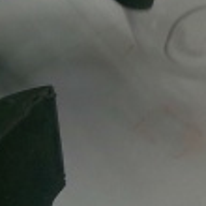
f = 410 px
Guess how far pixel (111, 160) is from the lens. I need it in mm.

about 279 mm

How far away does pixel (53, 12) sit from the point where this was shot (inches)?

about 16.6 in

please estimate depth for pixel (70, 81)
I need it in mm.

about 345 mm

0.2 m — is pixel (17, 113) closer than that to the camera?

yes

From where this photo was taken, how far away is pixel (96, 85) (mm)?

about 331 mm

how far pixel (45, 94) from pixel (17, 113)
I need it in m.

about 0.009 m

